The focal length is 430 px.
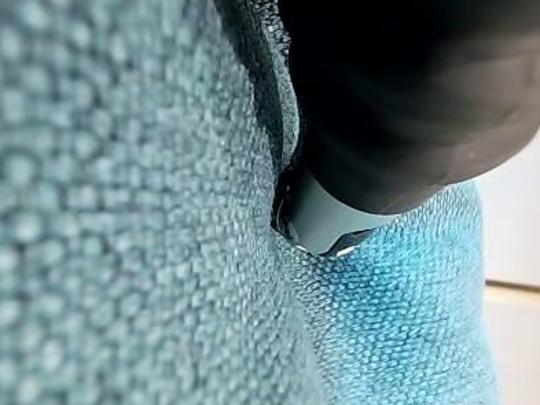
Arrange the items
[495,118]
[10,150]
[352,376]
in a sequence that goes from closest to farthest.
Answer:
[10,150]
[495,118]
[352,376]

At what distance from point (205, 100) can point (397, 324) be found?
0.251ft

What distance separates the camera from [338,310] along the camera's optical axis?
108 millimetres

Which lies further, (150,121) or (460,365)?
(460,365)

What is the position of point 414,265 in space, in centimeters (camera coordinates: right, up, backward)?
(3.6, -1.6, -11.6)

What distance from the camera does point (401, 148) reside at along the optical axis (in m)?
0.073

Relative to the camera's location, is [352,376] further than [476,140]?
Yes

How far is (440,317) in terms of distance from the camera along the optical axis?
0.386ft

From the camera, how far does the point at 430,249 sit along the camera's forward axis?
119 mm

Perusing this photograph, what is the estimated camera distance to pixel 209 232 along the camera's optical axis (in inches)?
2.71

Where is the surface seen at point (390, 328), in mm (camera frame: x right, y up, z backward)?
(29, -31, -111)

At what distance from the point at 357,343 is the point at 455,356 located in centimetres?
2.9

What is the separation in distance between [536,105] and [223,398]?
0.205 feet

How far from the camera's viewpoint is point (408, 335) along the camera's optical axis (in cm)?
11.3

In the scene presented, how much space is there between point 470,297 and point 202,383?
9.3 cm

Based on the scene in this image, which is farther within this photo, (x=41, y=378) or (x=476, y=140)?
(x=476, y=140)

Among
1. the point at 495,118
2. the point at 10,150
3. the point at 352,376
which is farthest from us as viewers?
the point at 352,376

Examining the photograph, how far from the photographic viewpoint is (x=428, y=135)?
7.0 cm

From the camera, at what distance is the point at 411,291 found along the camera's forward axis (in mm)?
114

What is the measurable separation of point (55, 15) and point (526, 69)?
59 millimetres

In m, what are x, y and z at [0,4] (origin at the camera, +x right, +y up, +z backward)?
(-0.029, 0.021, -0.043)

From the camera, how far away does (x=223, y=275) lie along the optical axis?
0.232 feet

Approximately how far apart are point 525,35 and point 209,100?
4.2cm
